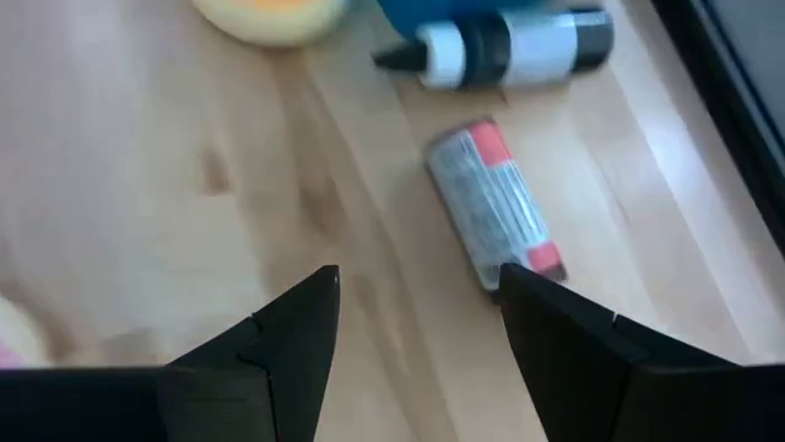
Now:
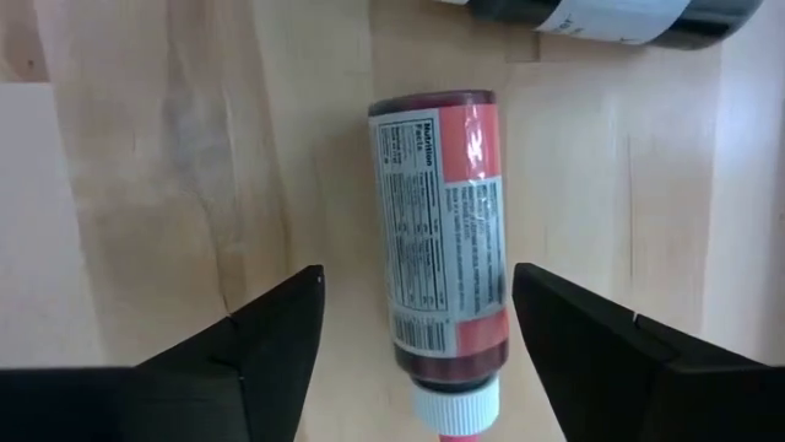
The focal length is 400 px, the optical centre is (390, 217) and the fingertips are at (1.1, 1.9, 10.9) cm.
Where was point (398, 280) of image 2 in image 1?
[477, 241]
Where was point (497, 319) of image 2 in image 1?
[551, 245]
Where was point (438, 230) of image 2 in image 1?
[493, 197]
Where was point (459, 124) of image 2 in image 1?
[484, 133]
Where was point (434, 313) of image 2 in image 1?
[510, 249]
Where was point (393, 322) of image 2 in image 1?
[482, 273]
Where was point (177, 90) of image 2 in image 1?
[304, 178]
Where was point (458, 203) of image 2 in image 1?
[499, 177]
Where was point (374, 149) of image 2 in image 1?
[436, 170]
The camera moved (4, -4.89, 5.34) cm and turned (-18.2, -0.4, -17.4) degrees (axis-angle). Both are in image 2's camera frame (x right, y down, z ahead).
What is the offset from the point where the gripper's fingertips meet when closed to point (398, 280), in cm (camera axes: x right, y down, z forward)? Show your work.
In image 1: (477, 241)
Lens distortion: small
With the camera's turn undone = (477, 241) rotated by (18.2, 0.4, 17.4) degrees = (490, 140)
Parallax in y = 140 − 280 = -140 px
Pixels from centre = 140 − 217 = -77 px
Depth = (focal length × move down − pixels from centre × move ahead) ÷ parallax = (400 × (-4.89) − (-77) × 5.34) ÷ (-140) = (-1956 − (-411.18)) ÷ (-140) = -1544.82 ÷ (-140) = 11.0 cm
Right of the camera = (x − centre x) × depth ÷ focal length = (398 − 390) × 11.0 ÷ 400 = 0.2 cm
Down from the camera = (y − centre y) × depth ÷ focal length = (280 − 217) × 11.0 ÷ 400 = 1.7 cm
Offset = (right, down, depth) − fingertips = (0.2, 1.7, 11.0) − (1.1, 1.9, 10.9) = (-0.9, -0.2, 0.1) cm
Would the fingertips close on that exact spot? yes
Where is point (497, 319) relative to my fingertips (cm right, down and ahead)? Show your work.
In image 1: (551, 245)
Lens distortion: small
With the camera's turn undone = (551, 245) rotated by (18.2, 0.4, 17.4) degrees = (559, 167)
Parallax in y = 167 − 319 = -152 px
Pixels from centre = 167 − 217 = -50 px
Depth = (focal length × move down − pixels from centre × move ahead) ÷ parallax = (400 × (-4.89) − (-50) × 5.34) ÷ (-152) = (-1956 − (-267)) ÷ (-152) = -1689 ÷ (-152) = 11.1 cm
Right of the camera = (x − centre x) × depth ÷ focal length = (497 − 390) × 11.1 ÷ 400 = 3.0 cm
Down from the camera = (y − centre y) × depth ÷ focal length = (319 − 217) × 11.1 ÷ 400 = 2.8 cm
Offset = (right, down, depth) − fingertips = (3.0, 2.8, 11.1) − (1.1, 1.9, 10.9) = (1.9, 0.9, 0.2) cm
Would the fingertips close on that exact spot? yes
